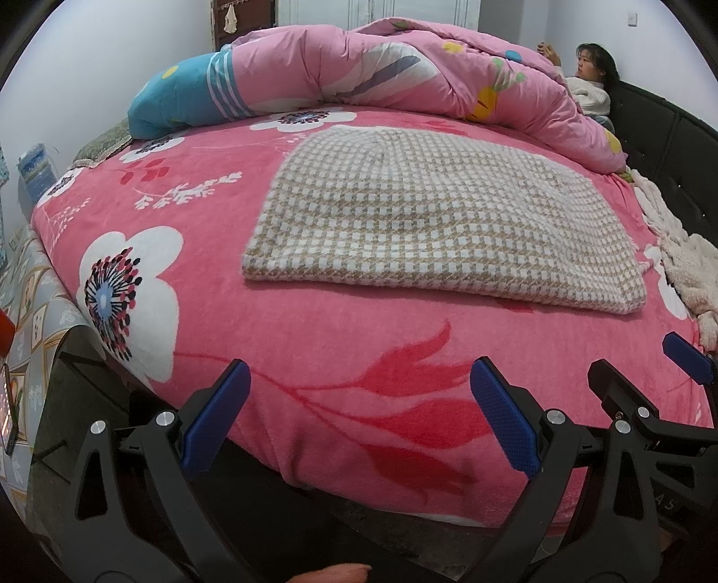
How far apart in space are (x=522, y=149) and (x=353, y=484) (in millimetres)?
708

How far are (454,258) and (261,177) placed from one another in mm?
276

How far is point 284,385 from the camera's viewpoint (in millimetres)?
173

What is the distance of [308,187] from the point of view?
26.0cm

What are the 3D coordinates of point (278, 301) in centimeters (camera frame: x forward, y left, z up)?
(21.1, 6.6, -1.3)

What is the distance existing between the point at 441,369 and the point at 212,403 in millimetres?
148

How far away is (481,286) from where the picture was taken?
21.0 cm

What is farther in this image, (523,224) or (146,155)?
(146,155)

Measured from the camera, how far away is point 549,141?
22.45 inches

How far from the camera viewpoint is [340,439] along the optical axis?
159 millimetres

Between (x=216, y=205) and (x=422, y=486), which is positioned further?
(x=216, y=205)

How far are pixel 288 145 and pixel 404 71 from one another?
0.39m

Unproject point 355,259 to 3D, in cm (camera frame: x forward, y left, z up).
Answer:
(21.8, 0.4, 2.0)

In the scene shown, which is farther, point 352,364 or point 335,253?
point 335,253

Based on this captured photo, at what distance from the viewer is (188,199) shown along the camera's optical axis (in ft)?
1.01

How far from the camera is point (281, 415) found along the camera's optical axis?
6.58 inches

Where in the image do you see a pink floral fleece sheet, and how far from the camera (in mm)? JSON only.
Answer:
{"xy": [225, 278], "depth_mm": 223}

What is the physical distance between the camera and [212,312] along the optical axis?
202mm
